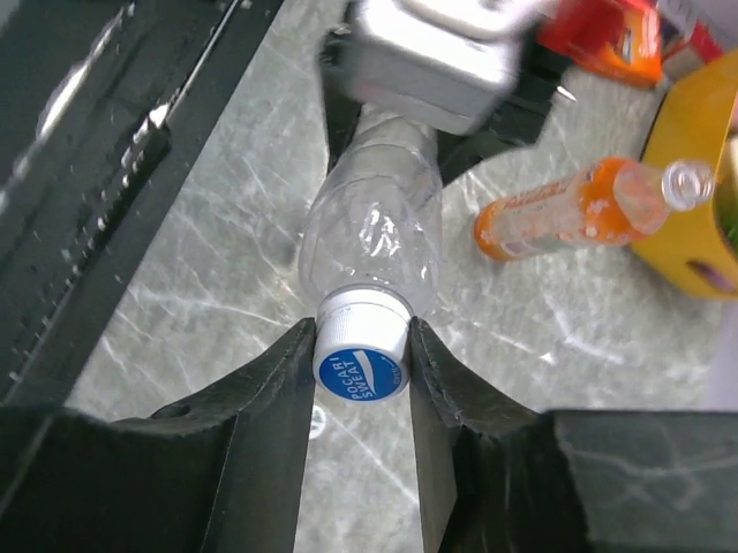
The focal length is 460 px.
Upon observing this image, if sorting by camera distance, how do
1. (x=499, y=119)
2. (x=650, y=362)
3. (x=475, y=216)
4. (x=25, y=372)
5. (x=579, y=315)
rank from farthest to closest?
(x=650, y=362)
(x=579, y=315)
(x=475, y=216)
(x=25, y=372)
(x=499, y=119)

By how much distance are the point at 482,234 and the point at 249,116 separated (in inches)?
9.75

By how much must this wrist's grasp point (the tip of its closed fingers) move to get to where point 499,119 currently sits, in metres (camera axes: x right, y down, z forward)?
(0.052, -0.078, 0.024)

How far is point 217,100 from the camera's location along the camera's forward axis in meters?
0.387

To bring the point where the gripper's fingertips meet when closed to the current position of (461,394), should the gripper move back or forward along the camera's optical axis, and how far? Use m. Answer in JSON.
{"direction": "back", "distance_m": 0.065}

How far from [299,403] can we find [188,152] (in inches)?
12.48

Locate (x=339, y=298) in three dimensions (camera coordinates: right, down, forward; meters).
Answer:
(-0.012, 0.008, 0.143)

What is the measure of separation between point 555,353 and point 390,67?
0.473m

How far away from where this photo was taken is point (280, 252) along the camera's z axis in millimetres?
398

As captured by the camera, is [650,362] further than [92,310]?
Yes

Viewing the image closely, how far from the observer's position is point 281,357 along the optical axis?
107 mm

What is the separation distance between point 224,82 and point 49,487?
0.413m

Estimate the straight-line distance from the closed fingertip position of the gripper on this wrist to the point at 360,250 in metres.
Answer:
0.028

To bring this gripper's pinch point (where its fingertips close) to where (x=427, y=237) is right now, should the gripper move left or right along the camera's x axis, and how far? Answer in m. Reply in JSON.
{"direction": "right", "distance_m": 0.025}

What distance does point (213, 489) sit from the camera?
6.3 centimetres

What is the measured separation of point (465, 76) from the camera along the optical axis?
0.362 ft

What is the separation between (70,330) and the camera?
332mm

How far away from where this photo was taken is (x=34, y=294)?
322mm

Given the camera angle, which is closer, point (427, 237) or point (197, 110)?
point (427, 237)

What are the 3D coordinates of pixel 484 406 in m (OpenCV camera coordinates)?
(0.018, 0.023, 0.077)

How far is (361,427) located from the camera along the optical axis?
1.364 ft

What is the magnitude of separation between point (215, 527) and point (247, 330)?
1.060ft

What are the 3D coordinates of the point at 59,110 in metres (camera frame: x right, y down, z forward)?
(-0.238, -0.122, 0.335)

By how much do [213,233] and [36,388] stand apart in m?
0.168

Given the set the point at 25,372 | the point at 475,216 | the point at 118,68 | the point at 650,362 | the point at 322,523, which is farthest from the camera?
the point at 650,362

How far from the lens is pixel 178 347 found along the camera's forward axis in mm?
359

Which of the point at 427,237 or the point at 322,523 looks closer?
the point at 427,237
